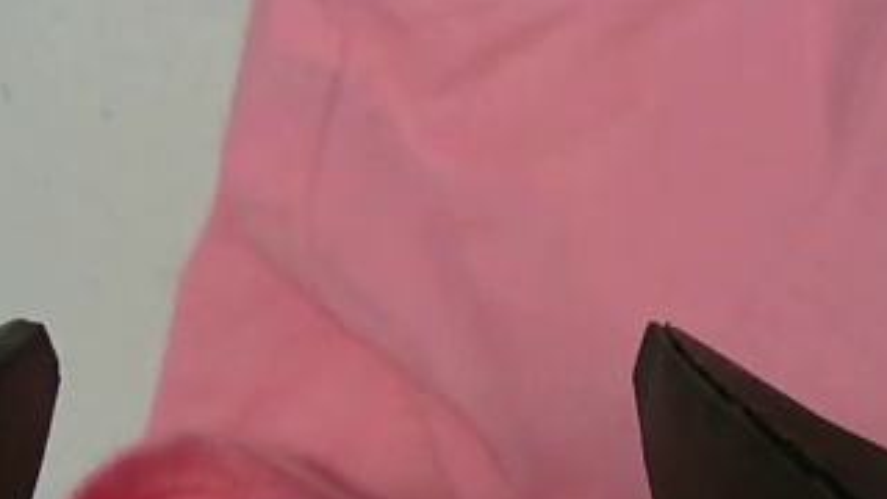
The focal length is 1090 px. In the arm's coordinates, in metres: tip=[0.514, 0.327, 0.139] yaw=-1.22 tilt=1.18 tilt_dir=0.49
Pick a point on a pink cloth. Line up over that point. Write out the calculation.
Pink cloth: pixel (796, 56)
Where the gripper would land: (506, 421)
Error right in the image ~ 0.067 m
Error up in the image ~ 0.083 m
Image right, in the arm's axes = (cos(yaw), sin(yaw)) = (cos(-1.22), sin(-1.22)) = (0.344, -0.939)
Image up, in the arm's axes = (-sin(yaw), cos(yaw)) = (0.939, 0.344)
Move = error right * image right + error up * image up = 0.067 * (0.344, -0.939) + 0.083 * (0.939, 0.344) = (0.101, -0.034) m
New position = tip + move = (0.514, 0.327) + (0.101, -0.034) = (0.615, 0.293) m
Distance to move = sqrt(0.101**2 + (-0.034)**2) = 0.107 m
Lined up already (within 0.02 m)? 0.107 >= 0.02, so no
